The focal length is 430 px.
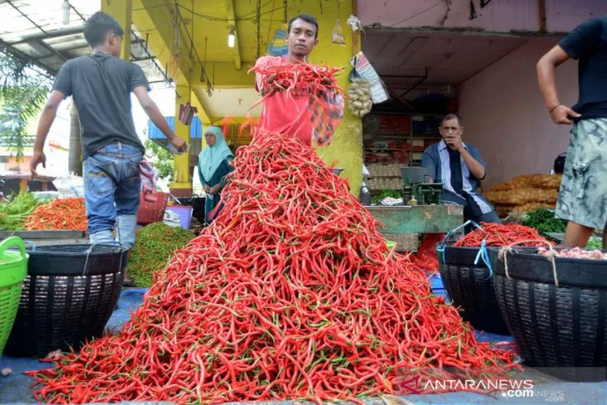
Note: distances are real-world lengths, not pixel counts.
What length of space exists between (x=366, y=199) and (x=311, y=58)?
248 centimetres

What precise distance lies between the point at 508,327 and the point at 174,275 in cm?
173

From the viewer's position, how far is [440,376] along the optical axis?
1748mm

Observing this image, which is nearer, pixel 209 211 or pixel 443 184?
pixel 443 184

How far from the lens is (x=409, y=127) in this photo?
10.9 metres

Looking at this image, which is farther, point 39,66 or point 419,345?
point 39,66

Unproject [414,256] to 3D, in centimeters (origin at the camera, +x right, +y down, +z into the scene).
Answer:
(132, 64, 515)

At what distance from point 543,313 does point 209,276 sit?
1.54 metres

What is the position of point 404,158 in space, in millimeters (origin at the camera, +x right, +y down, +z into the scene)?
(2544, -1116, 10852)

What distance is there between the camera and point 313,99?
8.79 feet

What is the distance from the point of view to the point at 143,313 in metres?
2.15

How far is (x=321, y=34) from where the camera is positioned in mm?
6430

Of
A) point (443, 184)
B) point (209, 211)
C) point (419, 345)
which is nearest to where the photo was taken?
point (419, 345)

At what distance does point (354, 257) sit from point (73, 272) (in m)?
1.43

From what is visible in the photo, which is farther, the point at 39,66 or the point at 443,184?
the point at 39,66

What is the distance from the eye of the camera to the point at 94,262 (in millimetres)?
2266

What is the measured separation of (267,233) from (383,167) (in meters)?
8.34

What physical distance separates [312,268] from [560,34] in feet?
22.2

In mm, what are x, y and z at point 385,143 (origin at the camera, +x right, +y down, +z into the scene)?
(2039, -1471, 10742)

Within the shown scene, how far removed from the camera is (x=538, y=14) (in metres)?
6.70

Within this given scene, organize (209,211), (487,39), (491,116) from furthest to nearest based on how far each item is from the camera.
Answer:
(491,116) → (487,39) → (209,211)

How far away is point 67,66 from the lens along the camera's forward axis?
3158 millimetres

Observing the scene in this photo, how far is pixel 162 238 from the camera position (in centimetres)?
484
